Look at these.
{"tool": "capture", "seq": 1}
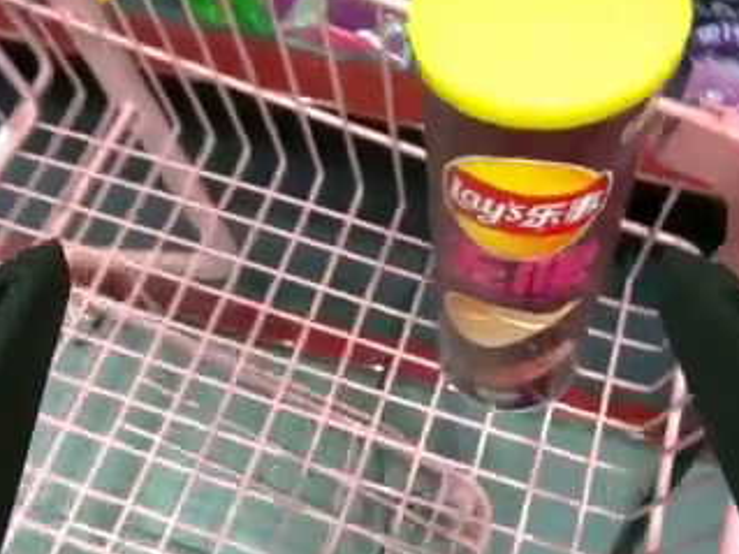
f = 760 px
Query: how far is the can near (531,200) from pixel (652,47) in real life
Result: Approximately 0.049 m.
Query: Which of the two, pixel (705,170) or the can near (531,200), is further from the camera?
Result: Pixel (705,170).
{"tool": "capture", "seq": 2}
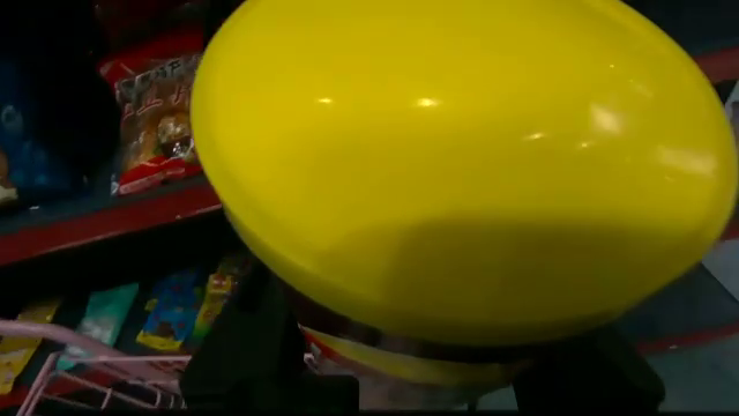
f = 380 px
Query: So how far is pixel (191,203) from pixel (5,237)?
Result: Approximately 0.291 m.
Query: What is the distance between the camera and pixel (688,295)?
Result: Approximately 1.092 m.
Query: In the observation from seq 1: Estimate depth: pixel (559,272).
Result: Approximately 0.253 m.
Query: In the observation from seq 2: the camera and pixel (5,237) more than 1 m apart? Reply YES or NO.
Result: NO.
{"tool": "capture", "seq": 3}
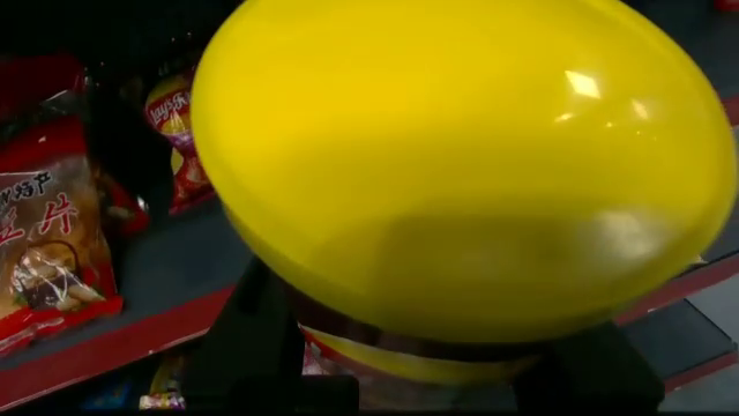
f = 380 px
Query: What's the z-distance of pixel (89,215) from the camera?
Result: Approximately 0.446 m.
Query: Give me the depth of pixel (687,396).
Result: Approximately 1.025 m.
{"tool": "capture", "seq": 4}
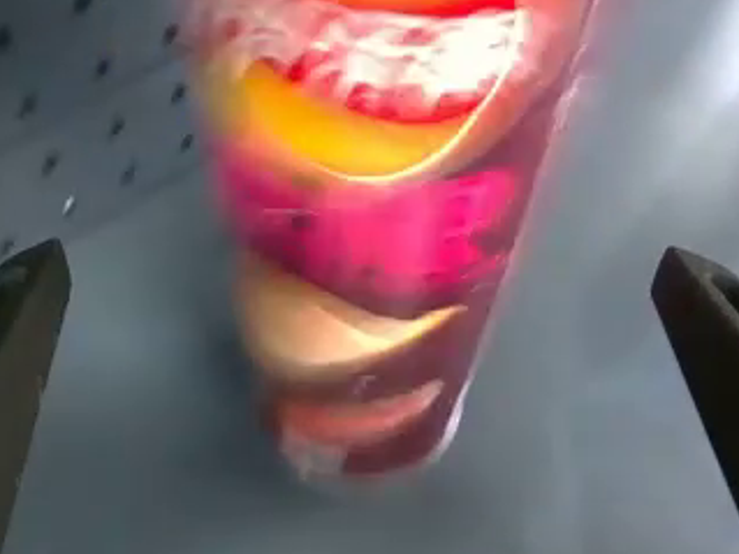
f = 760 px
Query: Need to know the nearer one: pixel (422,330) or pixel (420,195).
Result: Pixel (420,195).
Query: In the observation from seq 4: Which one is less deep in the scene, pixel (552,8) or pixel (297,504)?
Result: Pixel (552,8).
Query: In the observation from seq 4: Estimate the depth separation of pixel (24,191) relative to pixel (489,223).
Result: Approximately 0.122 m.
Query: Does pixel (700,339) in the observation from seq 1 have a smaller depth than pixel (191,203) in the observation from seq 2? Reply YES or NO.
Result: YES.
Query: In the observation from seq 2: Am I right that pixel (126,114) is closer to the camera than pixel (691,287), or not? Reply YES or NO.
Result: YES.
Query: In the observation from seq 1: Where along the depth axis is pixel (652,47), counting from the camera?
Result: Approximately 0.197 m.
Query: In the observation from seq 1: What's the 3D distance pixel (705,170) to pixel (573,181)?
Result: Approximately 0.113 m.
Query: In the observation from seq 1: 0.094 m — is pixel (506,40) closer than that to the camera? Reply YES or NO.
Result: NO.
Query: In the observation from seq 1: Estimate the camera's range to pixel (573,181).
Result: Approximately 0.214 m.
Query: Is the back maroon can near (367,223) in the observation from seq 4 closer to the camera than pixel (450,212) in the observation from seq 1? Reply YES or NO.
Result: YES.
